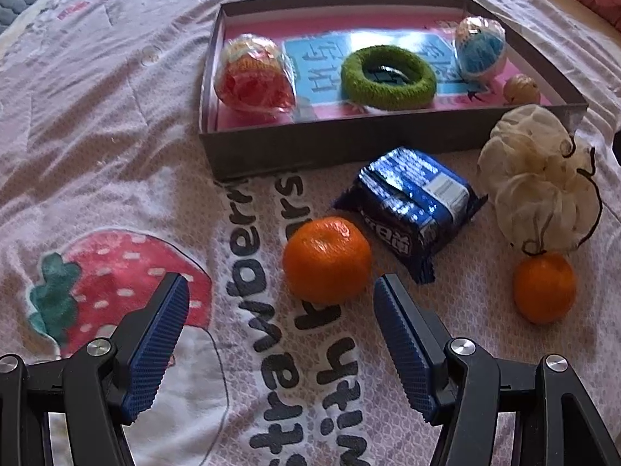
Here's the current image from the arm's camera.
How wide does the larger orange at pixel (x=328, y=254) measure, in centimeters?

around 3.8 cm

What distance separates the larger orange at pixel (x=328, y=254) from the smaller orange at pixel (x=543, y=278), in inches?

around 4.3 in

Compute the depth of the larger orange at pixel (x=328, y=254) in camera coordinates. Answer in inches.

around 5.5 in

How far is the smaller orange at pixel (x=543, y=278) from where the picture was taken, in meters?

around 0.126 m

